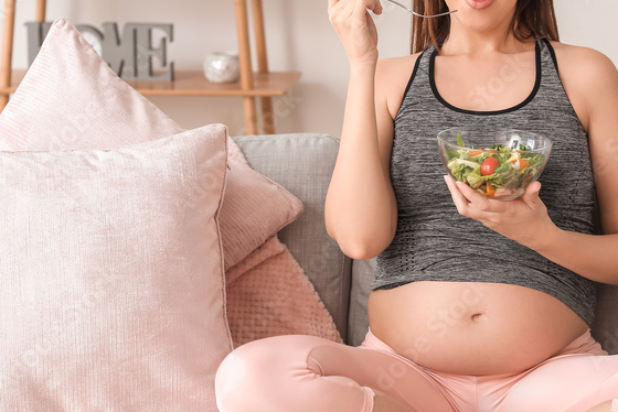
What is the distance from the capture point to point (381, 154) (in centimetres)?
157

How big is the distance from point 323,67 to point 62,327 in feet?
5.71

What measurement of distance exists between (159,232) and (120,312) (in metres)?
0.12

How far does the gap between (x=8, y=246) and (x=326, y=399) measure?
0.49 meters

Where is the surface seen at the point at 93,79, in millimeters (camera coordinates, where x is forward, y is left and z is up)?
(1717, 368, 216)

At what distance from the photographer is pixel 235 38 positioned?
297cm

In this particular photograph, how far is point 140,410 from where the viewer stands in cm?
141

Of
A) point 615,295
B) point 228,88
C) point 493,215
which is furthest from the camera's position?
point 228,88

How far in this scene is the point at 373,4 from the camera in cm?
150

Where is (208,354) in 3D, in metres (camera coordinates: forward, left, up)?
(1.46, 0.14, -0.21)

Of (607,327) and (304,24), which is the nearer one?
(607,327)

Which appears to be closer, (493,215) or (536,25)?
(493,215)

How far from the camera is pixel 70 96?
5.53 feet

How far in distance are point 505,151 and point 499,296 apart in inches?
9.5

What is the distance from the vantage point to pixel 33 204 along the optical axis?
143 centimetres

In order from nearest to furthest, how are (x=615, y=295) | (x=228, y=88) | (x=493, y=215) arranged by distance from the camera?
(x=493, y=215) → (x=615, y=295) → (x=228, y=88)

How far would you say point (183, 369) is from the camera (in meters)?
1.43

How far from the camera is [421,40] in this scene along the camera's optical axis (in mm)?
1708

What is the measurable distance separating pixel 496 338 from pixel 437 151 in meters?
0.30

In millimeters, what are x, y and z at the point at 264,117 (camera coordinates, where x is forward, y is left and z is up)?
(2911, 129, 258)

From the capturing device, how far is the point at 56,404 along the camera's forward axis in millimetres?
1397

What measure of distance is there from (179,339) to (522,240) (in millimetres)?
502

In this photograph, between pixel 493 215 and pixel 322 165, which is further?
pixel 322 165
